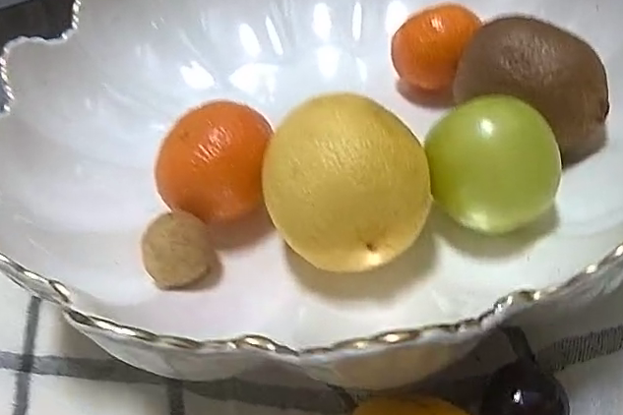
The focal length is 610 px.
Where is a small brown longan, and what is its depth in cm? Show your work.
Pixel: (179, 248)
Endpoints: (155, 218), (198, 283)
Apparent size = sqrt((198 - 155)^2 + (283 - 218)^2) = 78 px
Actual size: about 2.6 cm
Distance = focal length * actual size / apparent size = 610 * 2.6 / 78 = 20.3 cm
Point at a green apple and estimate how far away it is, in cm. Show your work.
Pixel: (494, 164)
Endpoints: (481, 98), (508, 234)
Apparent size = sqrt((508 - 481)^2 + (234 - 98)^2) = 139 px
Actual size: about 4.6 cm
Distance = focal length * actual size / apparent size = 610 * 4.6 / 139 = 20.2 cm
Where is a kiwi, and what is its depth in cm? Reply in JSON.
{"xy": [533, 81], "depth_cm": 21.0}
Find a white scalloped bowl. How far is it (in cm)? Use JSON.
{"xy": [76, 199], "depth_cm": 21.5}
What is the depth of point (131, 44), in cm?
26.6
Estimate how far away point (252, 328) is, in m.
0.191
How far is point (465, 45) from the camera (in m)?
0.229
